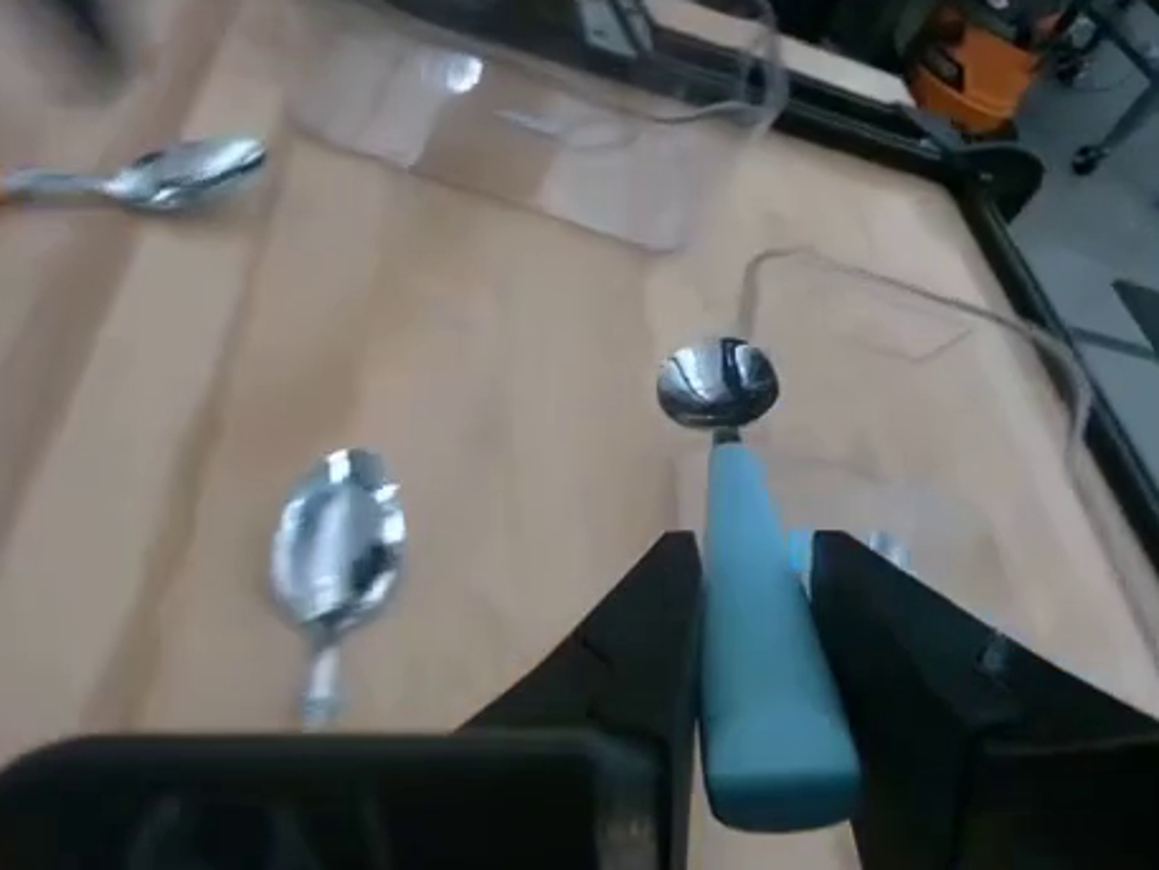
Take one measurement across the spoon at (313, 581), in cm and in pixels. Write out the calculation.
True span ≈ 3.7 cm
Edges: (271, 567), (382, 604)
Span in the image = √((382 − 271)² + (604 − 567)²) = 117 px
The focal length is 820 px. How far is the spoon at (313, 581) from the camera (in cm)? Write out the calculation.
Depth = focal length × true span ÷ span in the image = 820 × 3.7 ÷ 117 = 25.9 cm
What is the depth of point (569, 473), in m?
0.35
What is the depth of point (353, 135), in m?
0.42
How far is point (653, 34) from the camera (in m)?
0.57
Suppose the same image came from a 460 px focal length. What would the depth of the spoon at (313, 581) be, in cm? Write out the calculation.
Depth = focal length × true span ÷ span in the image = 460 × 3.7 ÷ 117 = 14.5 cm
